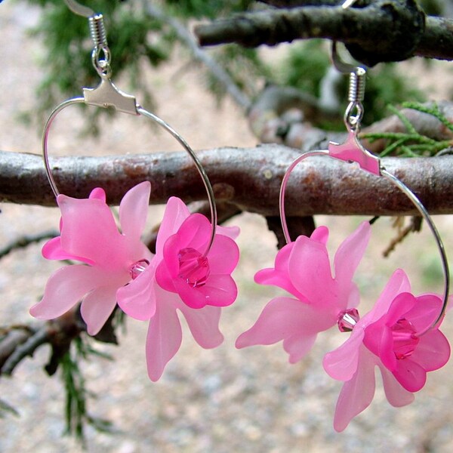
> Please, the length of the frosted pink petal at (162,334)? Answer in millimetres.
15 mm.
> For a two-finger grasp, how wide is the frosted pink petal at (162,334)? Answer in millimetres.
Around 6 mm, I'd say.
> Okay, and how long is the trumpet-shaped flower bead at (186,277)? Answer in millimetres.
Around 28 mm long.
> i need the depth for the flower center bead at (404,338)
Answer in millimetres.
Roughly 148 mm.
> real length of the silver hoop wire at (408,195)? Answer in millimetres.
Roughly 29 mm at its longest.
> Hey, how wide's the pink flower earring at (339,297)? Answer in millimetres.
Roughly 35 mm.
